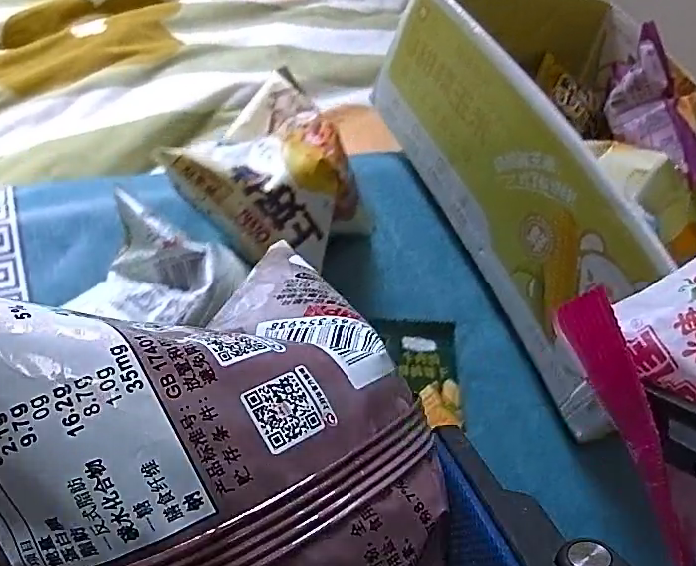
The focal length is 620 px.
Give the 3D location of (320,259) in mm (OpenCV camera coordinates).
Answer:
(-14, -12, 315)

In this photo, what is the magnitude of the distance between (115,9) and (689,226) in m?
0.720

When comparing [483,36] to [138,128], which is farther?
[138,128]

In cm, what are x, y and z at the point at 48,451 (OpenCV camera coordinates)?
(-3.8, 2.2, 7.1)

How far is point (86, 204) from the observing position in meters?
0.335

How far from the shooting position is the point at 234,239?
0.966ft

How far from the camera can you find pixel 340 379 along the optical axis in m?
0.092

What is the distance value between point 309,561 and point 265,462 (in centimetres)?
1.6

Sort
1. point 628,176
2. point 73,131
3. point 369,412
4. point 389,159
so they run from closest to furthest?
point 369,412
point 628,176
point 389,159
point 73,131

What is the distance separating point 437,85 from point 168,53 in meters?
0.422

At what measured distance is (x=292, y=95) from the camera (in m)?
0.343

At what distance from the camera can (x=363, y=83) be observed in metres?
0.795

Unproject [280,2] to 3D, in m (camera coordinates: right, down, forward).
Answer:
(-0.089, -0.420, 0.855)

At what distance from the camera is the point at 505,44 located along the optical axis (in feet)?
1.526

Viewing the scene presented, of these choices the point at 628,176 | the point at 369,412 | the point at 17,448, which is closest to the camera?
the point at 17,448

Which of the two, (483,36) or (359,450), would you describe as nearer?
(359,450)

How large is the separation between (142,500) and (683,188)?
0.397m

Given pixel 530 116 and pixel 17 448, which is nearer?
pixel 17 448

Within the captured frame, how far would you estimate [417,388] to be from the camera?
1.058 ft

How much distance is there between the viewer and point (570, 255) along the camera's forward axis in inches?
12.41

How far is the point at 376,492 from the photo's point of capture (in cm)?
8.7

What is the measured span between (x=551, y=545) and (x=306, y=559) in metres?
0.036
